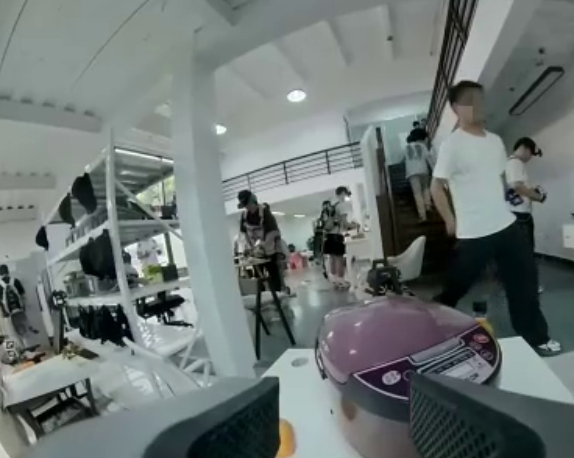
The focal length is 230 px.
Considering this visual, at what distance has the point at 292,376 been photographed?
617 mm

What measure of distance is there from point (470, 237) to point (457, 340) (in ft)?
3.97

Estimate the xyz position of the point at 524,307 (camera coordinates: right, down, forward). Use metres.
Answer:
(1.365, 0.424, 0.878)

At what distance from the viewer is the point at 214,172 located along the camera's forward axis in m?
1.62

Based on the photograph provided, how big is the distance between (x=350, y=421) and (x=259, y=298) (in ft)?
4.90

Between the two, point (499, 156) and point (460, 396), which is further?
point (499, 156)

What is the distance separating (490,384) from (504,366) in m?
0.38

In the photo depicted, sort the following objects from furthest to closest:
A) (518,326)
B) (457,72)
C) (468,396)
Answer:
(457,72) → (518,326) → (468,396)

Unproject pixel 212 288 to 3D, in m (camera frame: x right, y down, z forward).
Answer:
(-0.469, 0.363, 1.440)

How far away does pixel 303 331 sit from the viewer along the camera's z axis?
7.310 feet

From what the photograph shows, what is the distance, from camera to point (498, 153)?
992mm

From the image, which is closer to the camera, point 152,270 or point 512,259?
point 512,259

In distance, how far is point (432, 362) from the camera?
0.21 meters

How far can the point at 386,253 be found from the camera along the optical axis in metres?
2.74

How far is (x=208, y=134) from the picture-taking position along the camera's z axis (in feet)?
5.30

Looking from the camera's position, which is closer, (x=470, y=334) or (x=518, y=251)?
(x=470, y=334)

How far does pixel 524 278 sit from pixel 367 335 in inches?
53.54

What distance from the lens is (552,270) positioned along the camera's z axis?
1.85 meters

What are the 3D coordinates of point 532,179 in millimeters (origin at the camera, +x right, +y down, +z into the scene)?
(3755, -953, 2469)

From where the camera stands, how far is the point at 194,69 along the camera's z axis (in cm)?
154.0

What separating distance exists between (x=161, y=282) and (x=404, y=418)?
186.9 cm

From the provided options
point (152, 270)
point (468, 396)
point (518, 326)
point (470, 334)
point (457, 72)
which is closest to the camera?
point (468, 396)

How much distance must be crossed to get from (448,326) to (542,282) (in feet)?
9.90
